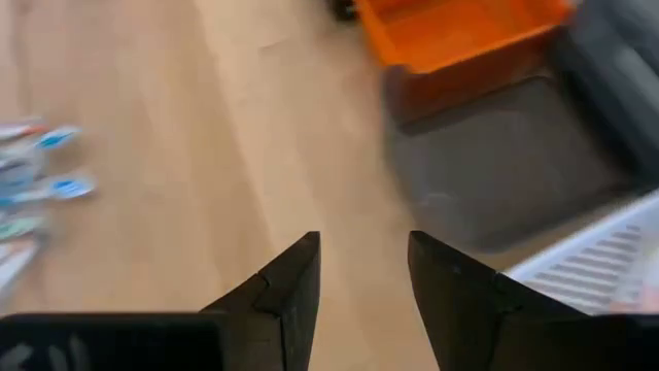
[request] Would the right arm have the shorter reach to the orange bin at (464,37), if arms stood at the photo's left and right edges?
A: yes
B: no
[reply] A
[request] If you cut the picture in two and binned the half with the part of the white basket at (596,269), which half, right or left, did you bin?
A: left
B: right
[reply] B
